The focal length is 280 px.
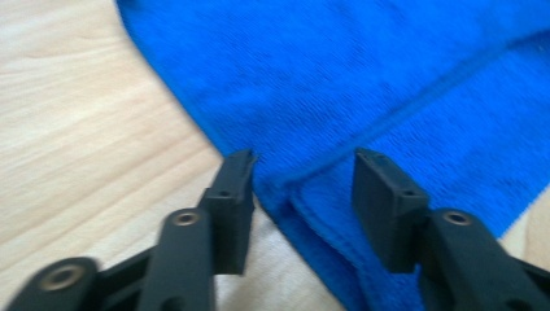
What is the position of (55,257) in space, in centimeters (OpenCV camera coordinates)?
(-8.4, 3.9, 10.6)

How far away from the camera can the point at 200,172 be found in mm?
125

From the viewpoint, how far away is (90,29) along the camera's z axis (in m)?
0.172

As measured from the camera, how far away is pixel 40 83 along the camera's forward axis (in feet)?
0.490

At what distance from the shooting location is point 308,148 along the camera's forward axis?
0.132 meters

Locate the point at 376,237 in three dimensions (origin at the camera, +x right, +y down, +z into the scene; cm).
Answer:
(2.9, 2.4, 8.1)

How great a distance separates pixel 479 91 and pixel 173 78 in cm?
16.6

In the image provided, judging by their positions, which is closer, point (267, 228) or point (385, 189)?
point (385, 189)

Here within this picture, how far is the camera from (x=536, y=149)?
0.438ft

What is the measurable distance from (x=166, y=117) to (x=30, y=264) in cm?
7.9

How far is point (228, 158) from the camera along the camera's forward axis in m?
0.094

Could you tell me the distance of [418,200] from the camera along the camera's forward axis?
0.069 meters

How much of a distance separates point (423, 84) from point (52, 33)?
0.723 ft

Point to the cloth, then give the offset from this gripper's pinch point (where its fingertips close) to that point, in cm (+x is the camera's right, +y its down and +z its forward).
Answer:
(356,78), offset (3.5, -5.0, 4.1)

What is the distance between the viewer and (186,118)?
140 millimetres

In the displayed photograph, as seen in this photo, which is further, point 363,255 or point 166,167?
point 166,167

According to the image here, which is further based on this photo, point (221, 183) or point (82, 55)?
point (82, 55)
